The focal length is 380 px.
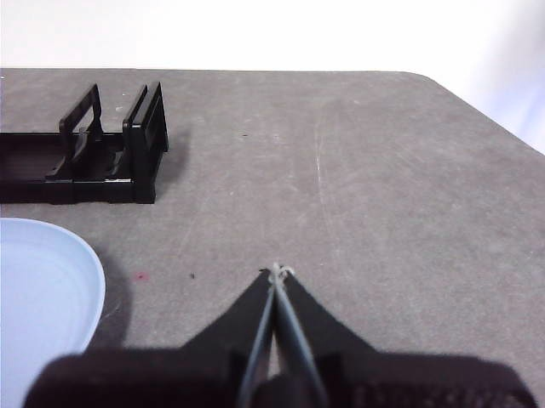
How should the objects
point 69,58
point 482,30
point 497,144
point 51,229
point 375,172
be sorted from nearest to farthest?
point 51,229 → point 375,172 → point 497,144 → point 69,58 → point 482,30

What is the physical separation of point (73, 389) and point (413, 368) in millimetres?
47

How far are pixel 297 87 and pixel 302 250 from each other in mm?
422

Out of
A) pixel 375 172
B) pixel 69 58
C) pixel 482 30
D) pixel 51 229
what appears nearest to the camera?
pixel 51 229

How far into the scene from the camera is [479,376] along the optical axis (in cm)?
5.5

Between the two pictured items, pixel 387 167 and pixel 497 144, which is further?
pixel 497 144

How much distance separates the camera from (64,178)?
1.136ft

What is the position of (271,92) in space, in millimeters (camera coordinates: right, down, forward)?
(-13, -183, 634)

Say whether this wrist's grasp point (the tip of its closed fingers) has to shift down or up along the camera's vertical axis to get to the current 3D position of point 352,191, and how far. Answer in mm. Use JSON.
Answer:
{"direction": "up", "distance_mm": 37}

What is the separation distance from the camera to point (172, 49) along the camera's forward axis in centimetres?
67.8

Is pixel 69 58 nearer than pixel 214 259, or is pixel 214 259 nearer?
pixel 214 259

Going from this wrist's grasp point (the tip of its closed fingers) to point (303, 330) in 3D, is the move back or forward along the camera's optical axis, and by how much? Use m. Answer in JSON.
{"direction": "back", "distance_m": 0.046}

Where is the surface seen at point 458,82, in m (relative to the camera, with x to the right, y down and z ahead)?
(0.353, -0.238, 0.760)

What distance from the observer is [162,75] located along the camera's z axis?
2.216 feet

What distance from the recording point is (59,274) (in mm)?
280

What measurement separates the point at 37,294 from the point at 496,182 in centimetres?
44.2

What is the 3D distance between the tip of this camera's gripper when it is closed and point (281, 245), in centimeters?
18.6

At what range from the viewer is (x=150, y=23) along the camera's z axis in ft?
2.128

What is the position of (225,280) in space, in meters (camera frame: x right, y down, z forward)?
(-0.040, 0.058, 0.283)

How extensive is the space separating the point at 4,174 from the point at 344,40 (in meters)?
0.570

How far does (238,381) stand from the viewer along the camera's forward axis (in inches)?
2.59

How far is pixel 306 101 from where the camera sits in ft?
1.992

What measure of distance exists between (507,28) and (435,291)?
2.157 ft

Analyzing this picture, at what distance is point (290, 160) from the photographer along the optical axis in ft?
1.451

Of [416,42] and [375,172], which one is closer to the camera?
[375,172]

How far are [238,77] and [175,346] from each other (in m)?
0.546

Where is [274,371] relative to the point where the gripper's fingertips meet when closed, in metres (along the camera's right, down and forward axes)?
(-0.003, 0.072, 0.090)
